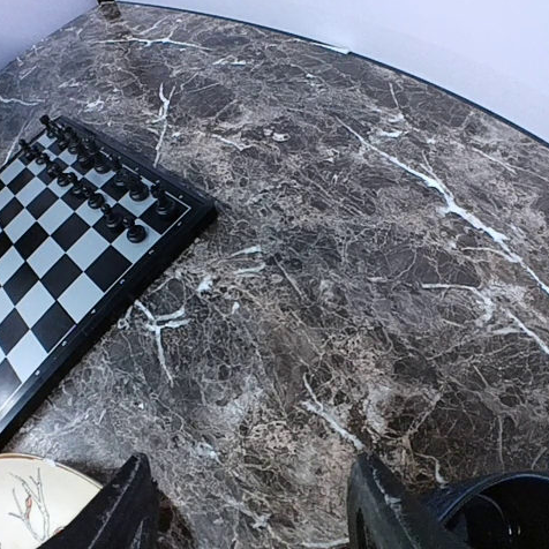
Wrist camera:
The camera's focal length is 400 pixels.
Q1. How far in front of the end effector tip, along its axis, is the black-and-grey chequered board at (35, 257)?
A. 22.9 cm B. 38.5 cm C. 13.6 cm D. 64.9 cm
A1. A

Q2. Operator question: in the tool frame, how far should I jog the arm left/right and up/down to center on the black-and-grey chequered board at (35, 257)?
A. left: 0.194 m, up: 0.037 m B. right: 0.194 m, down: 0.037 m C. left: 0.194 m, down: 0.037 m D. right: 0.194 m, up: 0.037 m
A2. C

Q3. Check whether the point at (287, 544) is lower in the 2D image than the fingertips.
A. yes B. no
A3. A

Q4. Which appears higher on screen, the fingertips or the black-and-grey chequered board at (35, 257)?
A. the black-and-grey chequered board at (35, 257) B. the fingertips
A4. A

